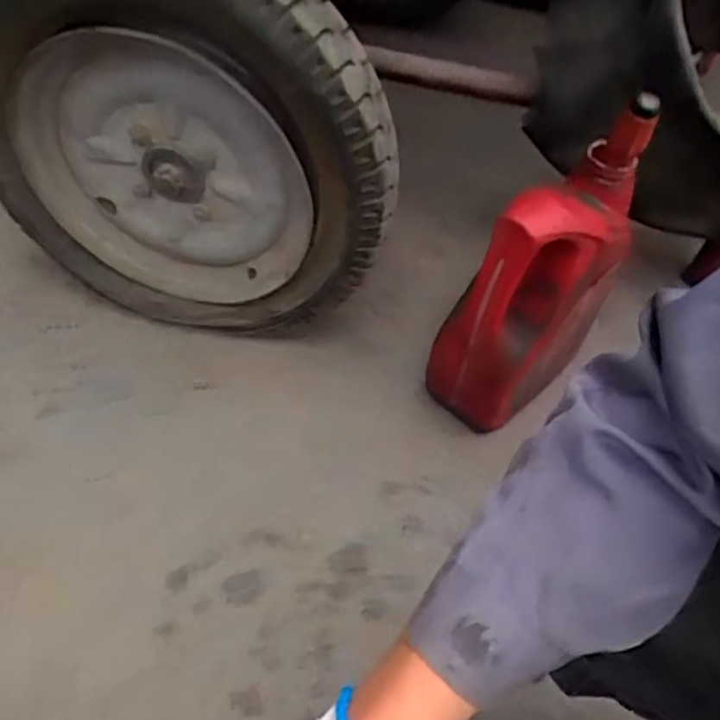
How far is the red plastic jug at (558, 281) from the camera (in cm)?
71.0
